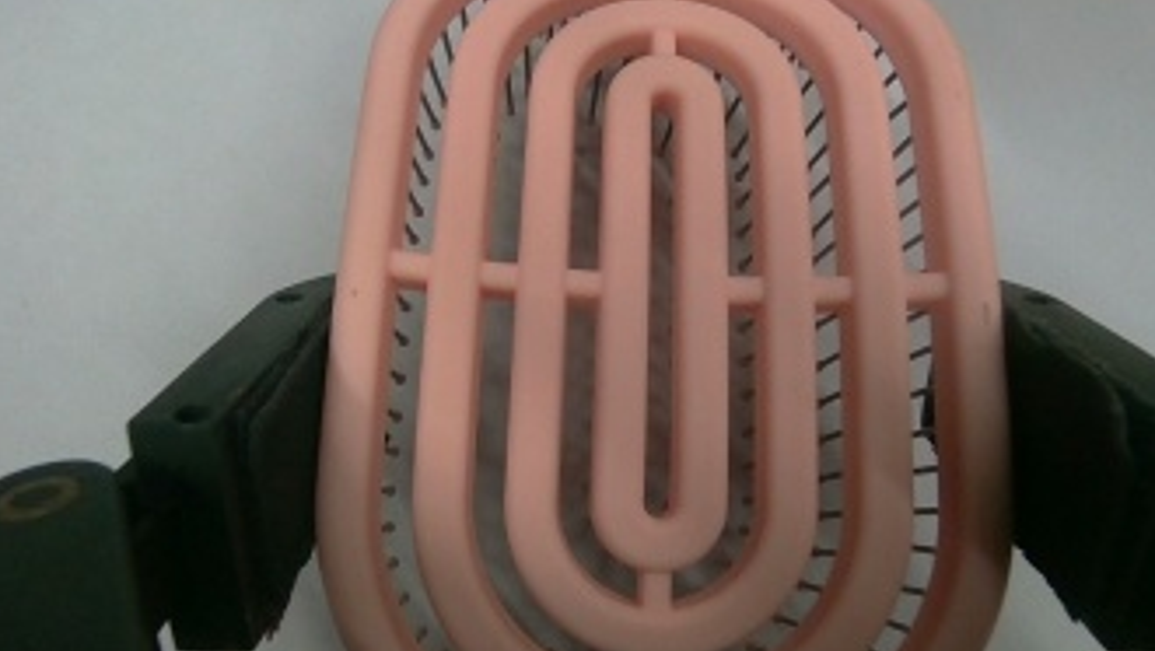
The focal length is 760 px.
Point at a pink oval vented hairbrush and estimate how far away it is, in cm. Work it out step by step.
Pixel: (663, 516)
Edge pixels: (337, 315), (999, 315)
Span in pixels = 999 - 337 = 662 px
Actual span: about 6.7 cm
Distance from the camera = focal length * actual span / span in pixels = 760 * 6.7 / 662 = 7.7 cm
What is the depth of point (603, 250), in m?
0.079
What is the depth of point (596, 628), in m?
0.071
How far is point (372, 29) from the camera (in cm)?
12.9
